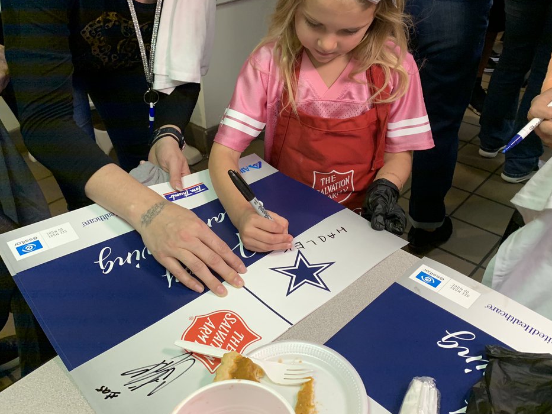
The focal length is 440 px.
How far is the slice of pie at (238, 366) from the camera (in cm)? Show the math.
Endpoints: (215, 372), (263, 373)
Actual size ≈ 5.5 cm
Size in pixels = √((263 − 215)² + (373 − 372)²) = 48 px
Distance = focal length × actual size / size in pixels = 440 × 5.5 / 48 = 50.4 cm
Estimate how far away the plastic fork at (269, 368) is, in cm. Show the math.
Endpoints: (174, 344), (312, 372)
Actual size ≈ 16.4 cm
Size in pixels = √((312 − 174)² + (372 − 344)²) = 141 px
Distance = focal length × actual size / size in pixels = 440 × 16.4 / 141 = 51.2 cm
